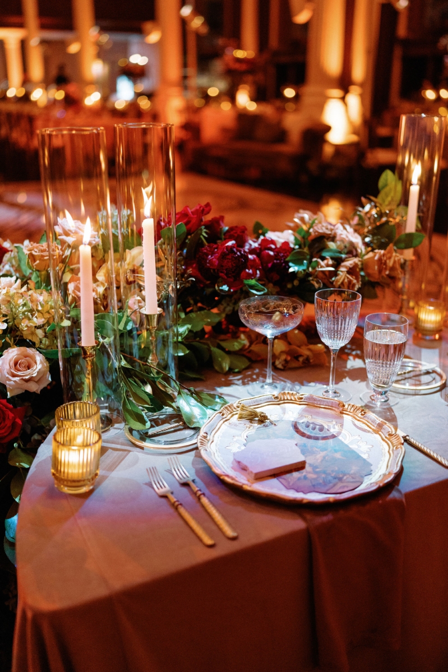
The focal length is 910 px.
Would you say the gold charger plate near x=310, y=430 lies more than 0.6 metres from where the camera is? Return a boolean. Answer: True
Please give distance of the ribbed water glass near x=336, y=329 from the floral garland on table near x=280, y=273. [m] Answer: ~0.30 metres
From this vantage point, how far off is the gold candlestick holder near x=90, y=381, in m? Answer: ~1.53 metres
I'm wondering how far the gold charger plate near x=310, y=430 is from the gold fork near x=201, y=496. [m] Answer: ~0.25 metres
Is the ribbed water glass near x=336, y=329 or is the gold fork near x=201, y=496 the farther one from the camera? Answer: The ribbed water glass
